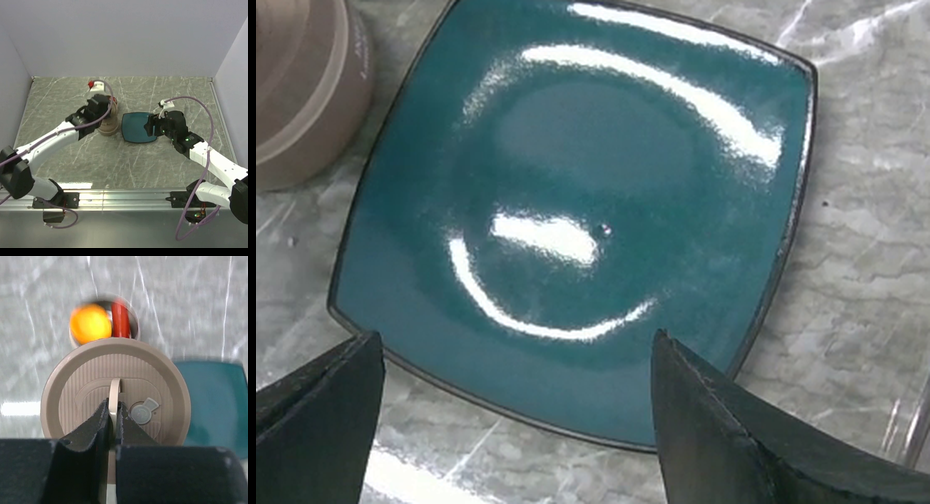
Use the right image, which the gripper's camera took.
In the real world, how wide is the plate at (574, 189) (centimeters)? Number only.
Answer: 18.7
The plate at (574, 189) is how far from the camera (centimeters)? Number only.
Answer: 28.7
